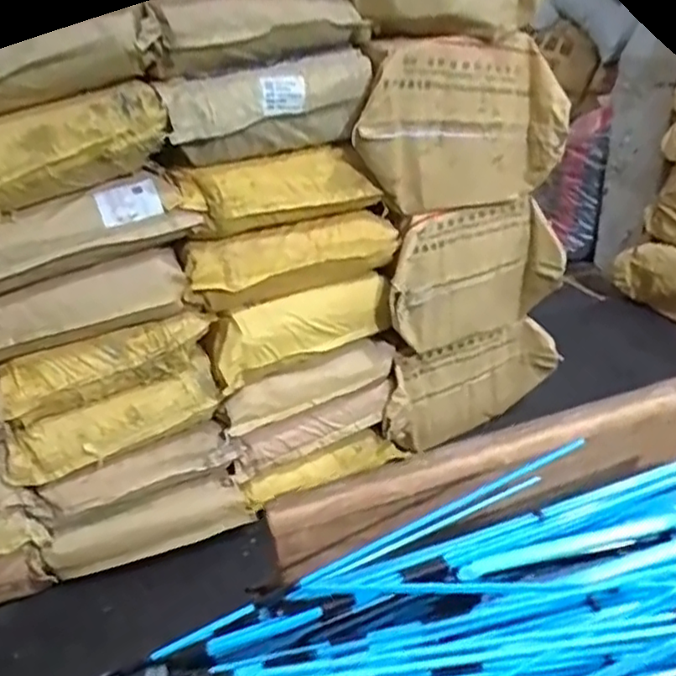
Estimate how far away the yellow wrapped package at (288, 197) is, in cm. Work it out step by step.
Edge pixels: (182, 198), (365, 170)
True span ≈ 35.9 cm
Apparent span = sqrt((365 - 182)^2 + (198 - 170)^2) = 185 px
Focal length ≈ 650 px
Distance = focal length * true span / apparent span = 650 * 35.9 / 185 = 126.1 cm
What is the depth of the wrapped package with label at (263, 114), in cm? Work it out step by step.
Edge pixels: (169, 121), (370, 84)
True span ≈ 38.0 cm
Apparent span = sqrt((370 - 169)^2 + (121 - 84)^2) = 204 px
Distance = focal length * true span / apparent span = 650 * 38.0 / 204 = 121.1 cm
